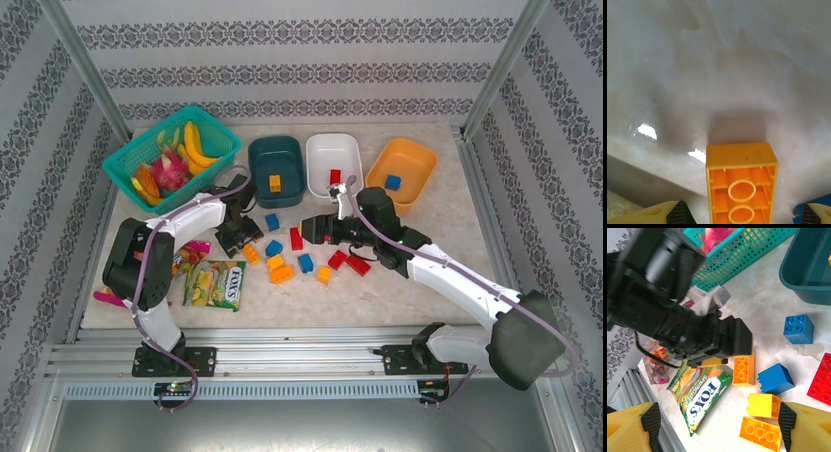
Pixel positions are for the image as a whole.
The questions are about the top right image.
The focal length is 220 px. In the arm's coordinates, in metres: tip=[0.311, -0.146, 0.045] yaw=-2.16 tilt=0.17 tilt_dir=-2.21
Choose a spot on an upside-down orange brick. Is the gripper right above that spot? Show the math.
Upside-down orange brick: at (742, 198)
Where the gripper would land: (740, 197)
Error right in the picture ≈ 0.001 m
Error up in the picture ≈ 0.001 m
Picture right, in the arm's axes = (cos(yaw), sin(yaw)) = (cos(-2.16), sin(-2.16)) = (-0.556, -0.831)
Picture up, in the arm's axes = (-sin(yaw), cos(yaw)) = (0.831, -0.556)
Move = error right * picture right + error up * picture up = 0.001 * (-0.556, -0.831) + 0.001 * (0.831, -0.556) = (0.000, -0.001) m
Target = tip + move = (0.311, -0.146) + (0.000, -0.001) = (0.311, -0.147) m
Distance to move = sqrt(0.000^2 + (-0.001)^2) = 0.001 m
Lined up (within 0.02 m)? 0.001 < 0.02, so yes
